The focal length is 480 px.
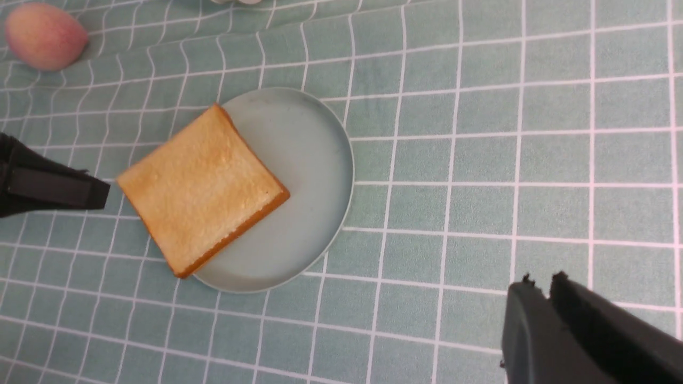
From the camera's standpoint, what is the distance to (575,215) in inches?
13.30

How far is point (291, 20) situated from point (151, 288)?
302 mm

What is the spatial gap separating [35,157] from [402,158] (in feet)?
0.869

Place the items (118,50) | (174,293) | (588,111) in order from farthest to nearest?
(118,50) > (174,293) > (588,111)

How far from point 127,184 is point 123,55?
228 mm

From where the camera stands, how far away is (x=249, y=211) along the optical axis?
40.0cm

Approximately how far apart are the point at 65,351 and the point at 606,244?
50.8cm

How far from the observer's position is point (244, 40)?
0.507 metres

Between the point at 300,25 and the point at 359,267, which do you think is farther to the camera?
the point at 300,25

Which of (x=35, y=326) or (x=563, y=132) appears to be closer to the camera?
(x=563, y=132)

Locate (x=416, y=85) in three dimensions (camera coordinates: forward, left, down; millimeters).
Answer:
(417, -56, -100)

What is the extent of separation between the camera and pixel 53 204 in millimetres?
337

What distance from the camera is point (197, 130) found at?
0.433m

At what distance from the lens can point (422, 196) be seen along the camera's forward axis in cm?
38.7

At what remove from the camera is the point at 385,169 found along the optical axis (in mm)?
407

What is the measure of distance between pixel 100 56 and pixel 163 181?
280mm

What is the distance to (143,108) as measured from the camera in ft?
1.802

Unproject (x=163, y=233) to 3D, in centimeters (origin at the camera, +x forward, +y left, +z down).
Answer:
(42.1, 16.3, 2.9)

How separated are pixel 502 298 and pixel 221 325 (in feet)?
0.791

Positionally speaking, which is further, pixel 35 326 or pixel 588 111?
pixel 35 326

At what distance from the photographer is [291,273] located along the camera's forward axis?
41.0 cm

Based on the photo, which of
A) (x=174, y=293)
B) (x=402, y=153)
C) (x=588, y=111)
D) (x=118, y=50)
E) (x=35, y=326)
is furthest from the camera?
(x=118, y=50)

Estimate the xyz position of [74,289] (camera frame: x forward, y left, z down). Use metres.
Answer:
(0.515, 0.293, 0.094)
